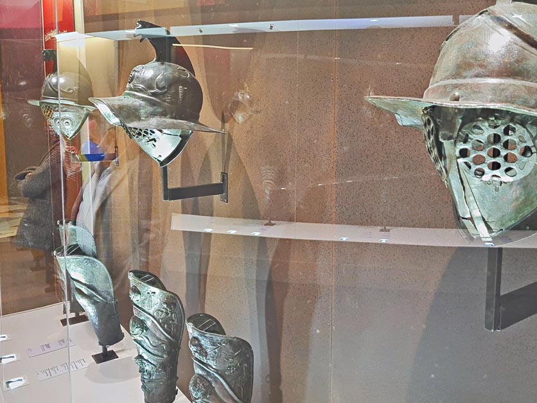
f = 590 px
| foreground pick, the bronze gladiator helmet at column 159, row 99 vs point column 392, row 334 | Point column 392, row 334 |
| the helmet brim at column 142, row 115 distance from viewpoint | 159 centimetres |
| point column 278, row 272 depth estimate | 162 centimetres |
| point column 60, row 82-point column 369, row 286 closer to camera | Point column 369, row 286 |
